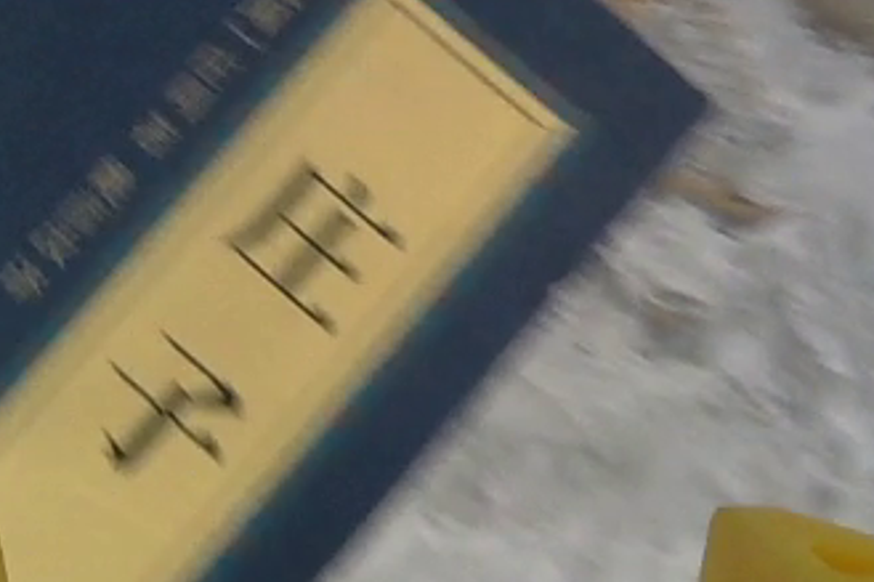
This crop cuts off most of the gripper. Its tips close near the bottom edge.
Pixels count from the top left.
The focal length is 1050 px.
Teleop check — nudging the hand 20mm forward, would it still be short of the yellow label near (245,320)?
yes
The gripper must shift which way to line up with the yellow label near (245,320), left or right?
left
